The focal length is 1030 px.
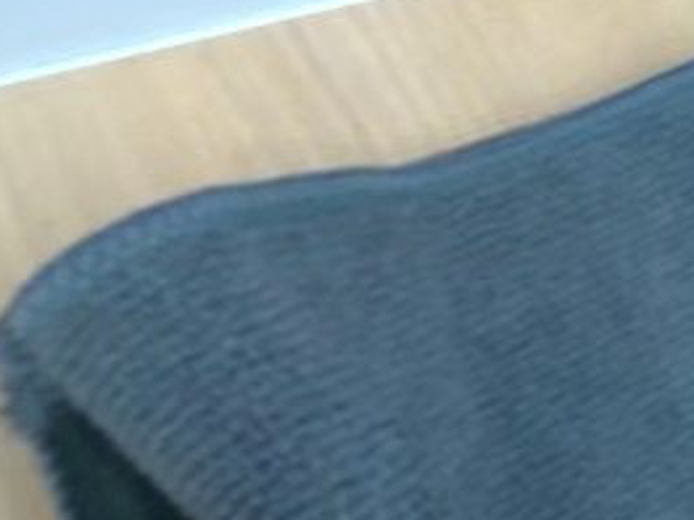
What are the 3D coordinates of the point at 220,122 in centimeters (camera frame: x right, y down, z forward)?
(-2.0, -2.2, 17.4)

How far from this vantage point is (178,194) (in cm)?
16.7

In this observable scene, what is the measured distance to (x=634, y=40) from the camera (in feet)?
0.665

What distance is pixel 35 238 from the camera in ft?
0.521

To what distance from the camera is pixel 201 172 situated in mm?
170

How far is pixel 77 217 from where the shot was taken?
6.37 inches

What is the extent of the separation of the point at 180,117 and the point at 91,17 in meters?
0.019

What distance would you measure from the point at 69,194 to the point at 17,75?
0.79 inches

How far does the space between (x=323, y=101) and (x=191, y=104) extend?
0.022 m

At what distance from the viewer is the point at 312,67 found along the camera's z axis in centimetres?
18.2

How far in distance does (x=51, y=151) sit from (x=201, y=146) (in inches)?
0.89

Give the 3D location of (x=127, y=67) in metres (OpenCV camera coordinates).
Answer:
(-0.034, -0.030, 0.173)

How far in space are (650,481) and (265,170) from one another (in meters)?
0.089

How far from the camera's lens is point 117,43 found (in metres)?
0.172

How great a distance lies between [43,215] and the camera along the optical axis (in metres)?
0.161

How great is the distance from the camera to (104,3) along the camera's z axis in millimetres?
169

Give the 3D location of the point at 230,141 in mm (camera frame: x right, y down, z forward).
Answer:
(-18, -19, 173)
